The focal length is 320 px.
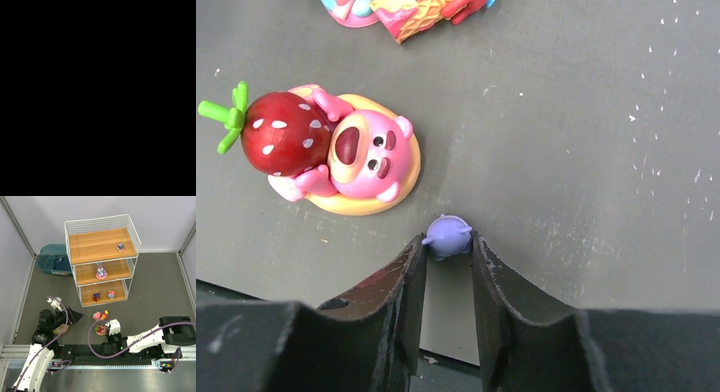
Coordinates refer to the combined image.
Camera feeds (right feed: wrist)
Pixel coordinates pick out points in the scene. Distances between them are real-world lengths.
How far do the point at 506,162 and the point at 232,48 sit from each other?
6.02 inches

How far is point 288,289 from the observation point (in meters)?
0.155

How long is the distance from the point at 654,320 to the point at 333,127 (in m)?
0.122

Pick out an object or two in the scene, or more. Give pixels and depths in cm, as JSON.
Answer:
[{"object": "strawberry toy", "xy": [336, 156], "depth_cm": 11.9}, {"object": "counter", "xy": [565, 122], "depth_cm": 15.7}, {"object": "purple toy", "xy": [448, 233], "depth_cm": 13.8}]

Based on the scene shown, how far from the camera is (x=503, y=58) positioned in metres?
0.160

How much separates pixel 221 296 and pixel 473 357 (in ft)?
0.413

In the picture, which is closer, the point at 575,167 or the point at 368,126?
the point at 368,126

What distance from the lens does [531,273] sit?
152 millimetres

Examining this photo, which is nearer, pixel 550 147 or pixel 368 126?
pixel 368 126

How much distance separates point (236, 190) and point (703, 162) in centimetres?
23.0

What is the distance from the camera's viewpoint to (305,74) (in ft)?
0.533

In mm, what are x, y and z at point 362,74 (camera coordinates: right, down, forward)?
(-48, -63, 162)

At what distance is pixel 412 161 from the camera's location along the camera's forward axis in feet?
0.463

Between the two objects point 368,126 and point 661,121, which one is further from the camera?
point 661,121

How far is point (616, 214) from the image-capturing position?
15.3cm

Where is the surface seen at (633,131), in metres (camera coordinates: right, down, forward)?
(0.086, -0.033, 0.155)

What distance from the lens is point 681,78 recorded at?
15.6 centimetres

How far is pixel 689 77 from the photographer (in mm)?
156
